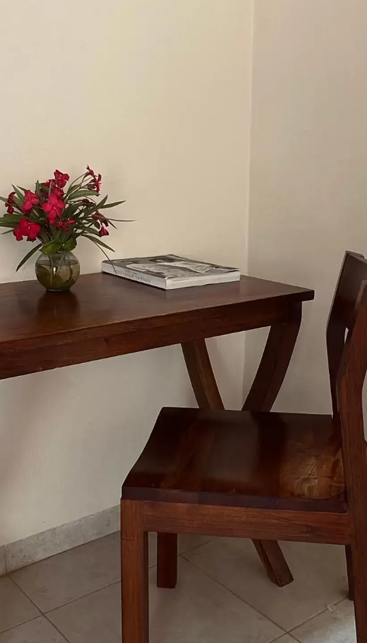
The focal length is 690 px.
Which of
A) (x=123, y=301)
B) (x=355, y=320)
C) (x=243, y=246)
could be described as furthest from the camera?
(x=243, y=246)

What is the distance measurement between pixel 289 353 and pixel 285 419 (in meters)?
0.17

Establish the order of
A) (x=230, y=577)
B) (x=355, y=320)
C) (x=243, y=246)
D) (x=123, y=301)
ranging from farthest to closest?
(x=243, y=246), (x=230, y=577), (x=123, y=301), (x=355, y=320)

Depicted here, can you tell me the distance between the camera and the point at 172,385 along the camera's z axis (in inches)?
79.5

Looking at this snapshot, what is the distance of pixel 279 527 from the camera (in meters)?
1.24

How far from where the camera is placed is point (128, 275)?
65.4 inches

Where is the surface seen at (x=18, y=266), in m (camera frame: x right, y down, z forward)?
(-0.38, -0.13, 1.60)

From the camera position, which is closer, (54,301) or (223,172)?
(54,301)

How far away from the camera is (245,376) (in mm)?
2206

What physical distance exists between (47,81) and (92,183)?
27 cm

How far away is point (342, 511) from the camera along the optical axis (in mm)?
1225

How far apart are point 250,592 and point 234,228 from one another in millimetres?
999

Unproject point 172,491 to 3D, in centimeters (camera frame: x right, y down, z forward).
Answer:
(-2, 30, 125)

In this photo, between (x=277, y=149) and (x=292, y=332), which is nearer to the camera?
(x=292, y=332)

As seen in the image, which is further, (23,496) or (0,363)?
(23,496)

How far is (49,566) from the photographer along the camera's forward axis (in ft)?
5.96

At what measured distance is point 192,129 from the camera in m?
1.89

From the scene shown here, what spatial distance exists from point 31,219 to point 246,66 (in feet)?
2.91

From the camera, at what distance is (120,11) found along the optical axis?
1678 millimetres

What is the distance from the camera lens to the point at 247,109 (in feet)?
6.57

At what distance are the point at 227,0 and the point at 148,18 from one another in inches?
11.5

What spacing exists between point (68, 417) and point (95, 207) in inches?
23.0

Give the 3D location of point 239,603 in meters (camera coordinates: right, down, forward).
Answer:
(0.13, 0.66, 1.66)
